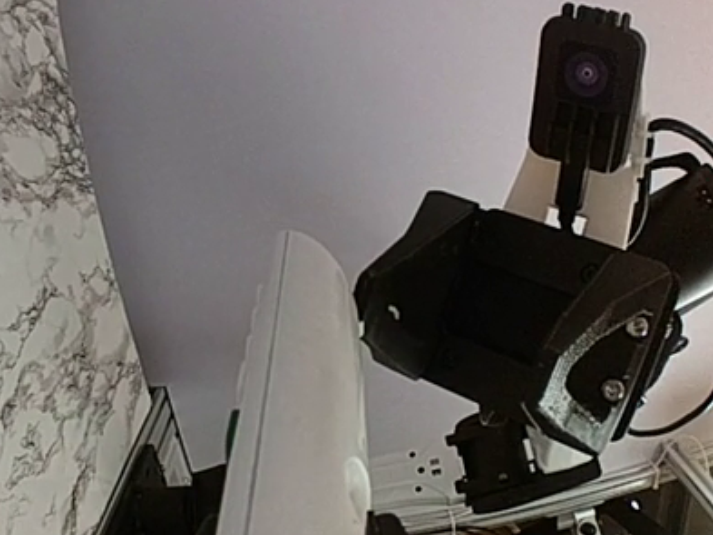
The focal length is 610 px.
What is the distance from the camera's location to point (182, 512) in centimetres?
56.4

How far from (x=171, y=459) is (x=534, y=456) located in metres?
0.461

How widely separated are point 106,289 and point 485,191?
45.0 cm

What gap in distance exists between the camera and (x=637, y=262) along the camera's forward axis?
6.98 inches

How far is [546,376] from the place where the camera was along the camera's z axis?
13.2 centimetres

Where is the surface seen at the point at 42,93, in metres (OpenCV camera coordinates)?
(-0.308, -0.169, 0.530)

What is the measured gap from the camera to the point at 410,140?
0.689m

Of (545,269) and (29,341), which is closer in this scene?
(545,269)

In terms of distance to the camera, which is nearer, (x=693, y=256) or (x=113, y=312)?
(x=693, y=256)

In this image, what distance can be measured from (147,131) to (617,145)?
1.916ft

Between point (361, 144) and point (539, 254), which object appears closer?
point (539, 254)

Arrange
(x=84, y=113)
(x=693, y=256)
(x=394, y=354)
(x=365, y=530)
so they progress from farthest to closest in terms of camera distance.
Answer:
(x=84, y=113) → (x=693, y=256) → (x=394, y=354) → (x=365, y=530)

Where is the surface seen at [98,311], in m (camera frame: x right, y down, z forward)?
(-0.272, 0.049, 0.609)

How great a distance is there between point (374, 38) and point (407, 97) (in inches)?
2.97

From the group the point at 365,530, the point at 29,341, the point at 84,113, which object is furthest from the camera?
the point at 84,113

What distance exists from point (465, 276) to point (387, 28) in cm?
51.0

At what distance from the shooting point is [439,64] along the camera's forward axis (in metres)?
0.667

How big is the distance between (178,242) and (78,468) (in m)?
0.302

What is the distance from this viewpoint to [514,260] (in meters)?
0.209

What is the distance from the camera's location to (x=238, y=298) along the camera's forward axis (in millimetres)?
729

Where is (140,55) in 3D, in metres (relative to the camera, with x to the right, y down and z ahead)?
(-0.243, -0.240, 0.636)

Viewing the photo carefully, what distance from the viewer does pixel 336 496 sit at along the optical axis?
3.02 inches

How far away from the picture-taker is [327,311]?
0.120m
